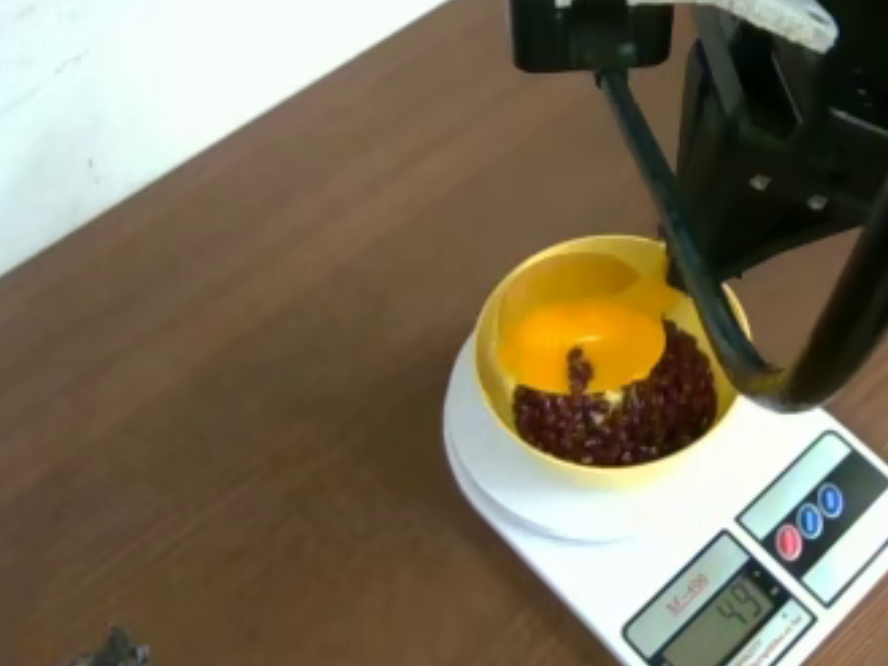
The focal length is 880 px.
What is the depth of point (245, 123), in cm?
58.9
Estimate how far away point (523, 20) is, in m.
0.210
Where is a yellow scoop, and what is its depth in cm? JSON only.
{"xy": [583, 301], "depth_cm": 41.3}
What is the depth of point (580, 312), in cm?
40.6
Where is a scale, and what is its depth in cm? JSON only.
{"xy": [710, 567], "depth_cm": 39.0}
